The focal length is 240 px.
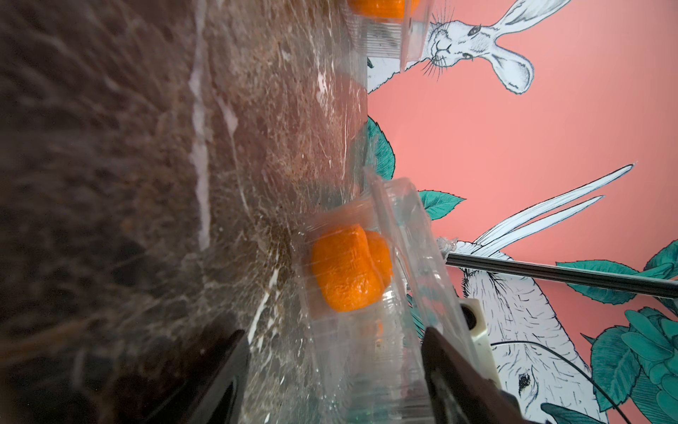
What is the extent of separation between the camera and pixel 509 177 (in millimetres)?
568

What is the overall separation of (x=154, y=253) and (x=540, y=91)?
0.57 metres

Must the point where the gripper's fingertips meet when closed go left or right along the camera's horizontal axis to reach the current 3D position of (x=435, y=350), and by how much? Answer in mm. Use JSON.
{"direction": "right", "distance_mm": 36}

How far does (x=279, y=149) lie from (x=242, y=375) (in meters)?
0.09

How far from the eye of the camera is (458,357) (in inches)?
2.99

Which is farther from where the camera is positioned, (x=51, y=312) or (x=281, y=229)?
(x=281, y=229)

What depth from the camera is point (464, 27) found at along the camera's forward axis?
0.36 meters

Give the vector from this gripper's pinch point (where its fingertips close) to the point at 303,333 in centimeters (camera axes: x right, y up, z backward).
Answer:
(-2.3, -4.3, -9.0)

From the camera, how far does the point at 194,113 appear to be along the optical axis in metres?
0.07

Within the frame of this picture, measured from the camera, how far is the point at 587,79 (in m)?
0.39

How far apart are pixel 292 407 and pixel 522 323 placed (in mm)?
872

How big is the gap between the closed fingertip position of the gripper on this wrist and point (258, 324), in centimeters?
4.1

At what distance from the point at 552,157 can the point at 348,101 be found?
0.51m

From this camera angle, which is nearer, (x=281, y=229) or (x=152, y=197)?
(x=152, y=197)

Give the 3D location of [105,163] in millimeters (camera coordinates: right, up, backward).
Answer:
(-45, 8, -47)

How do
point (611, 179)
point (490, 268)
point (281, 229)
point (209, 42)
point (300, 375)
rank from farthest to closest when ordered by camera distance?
point (490, 268) > point (611, 179) > point (300, 375) > point (281, 229) > point (209, 42)

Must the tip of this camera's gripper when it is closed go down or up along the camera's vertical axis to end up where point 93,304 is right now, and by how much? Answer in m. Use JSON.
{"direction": "up", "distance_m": 0.032}

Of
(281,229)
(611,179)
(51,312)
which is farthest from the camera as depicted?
(611,179)

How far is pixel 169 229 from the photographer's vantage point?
0.205ft

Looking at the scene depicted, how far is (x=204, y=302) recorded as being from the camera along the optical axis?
7.7 cm

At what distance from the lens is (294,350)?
17.0 centimetres

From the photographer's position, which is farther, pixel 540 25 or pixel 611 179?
pixel 611 179

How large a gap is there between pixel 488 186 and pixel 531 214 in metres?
0.17

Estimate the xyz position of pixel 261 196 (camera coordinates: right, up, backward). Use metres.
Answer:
(-0.032, 0.004, -0.106)

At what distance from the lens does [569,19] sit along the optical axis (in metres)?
0.34

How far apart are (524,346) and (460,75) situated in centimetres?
76.4

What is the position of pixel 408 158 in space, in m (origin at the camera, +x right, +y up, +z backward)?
(0.184, 0.109, -0.582)
